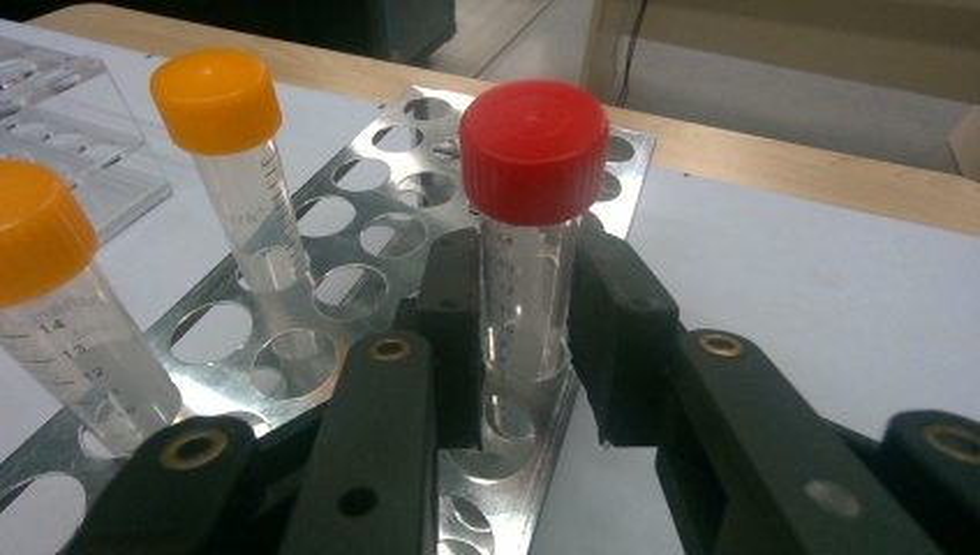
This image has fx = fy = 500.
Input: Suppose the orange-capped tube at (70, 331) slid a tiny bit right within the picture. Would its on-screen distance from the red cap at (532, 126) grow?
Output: no
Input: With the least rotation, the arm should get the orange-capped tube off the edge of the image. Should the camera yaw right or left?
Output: right
